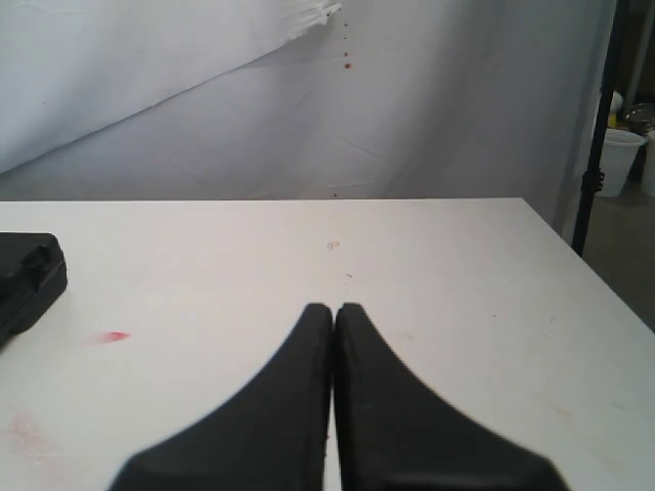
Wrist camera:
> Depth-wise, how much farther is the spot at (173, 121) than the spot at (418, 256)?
14.3 inches
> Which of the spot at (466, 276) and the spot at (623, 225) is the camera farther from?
the spot at (623, 225)
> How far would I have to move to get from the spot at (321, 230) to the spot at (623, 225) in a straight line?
88.3 inches
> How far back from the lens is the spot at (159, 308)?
18.6 inches
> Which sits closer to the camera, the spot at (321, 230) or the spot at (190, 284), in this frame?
the spot at (190, 284)
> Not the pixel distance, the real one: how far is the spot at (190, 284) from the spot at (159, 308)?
1.8 inches
